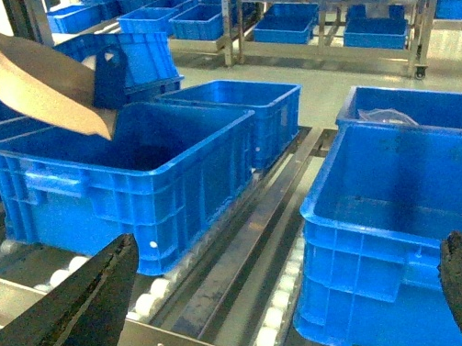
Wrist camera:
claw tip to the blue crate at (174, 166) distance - 43.2 cm
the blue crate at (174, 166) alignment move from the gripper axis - 12.3 cm left, 18.9 cm down
